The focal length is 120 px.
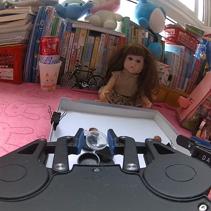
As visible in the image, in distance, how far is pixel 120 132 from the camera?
11.13 inches

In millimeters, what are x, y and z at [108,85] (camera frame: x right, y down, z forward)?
(9, -68, 398)

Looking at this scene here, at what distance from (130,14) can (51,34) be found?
377 mm

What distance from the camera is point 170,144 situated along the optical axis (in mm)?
273

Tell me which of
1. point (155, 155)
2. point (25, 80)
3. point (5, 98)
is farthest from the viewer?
point (25, 80)

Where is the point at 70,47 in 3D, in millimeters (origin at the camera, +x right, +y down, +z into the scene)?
(-129, -214, 399)

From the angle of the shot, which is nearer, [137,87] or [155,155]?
[155,155]

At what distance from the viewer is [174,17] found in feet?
1.67

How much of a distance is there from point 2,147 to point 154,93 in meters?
0.50

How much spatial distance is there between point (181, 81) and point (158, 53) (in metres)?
0.23

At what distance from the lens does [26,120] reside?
0.734 feet

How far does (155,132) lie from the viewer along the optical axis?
0.32m

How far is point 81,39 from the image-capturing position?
15.68 inches

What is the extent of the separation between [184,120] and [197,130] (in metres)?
0.07

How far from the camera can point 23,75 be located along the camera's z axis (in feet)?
1.23

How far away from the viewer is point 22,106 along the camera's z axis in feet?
0.85

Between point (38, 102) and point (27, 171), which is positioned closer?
point (27, 171)
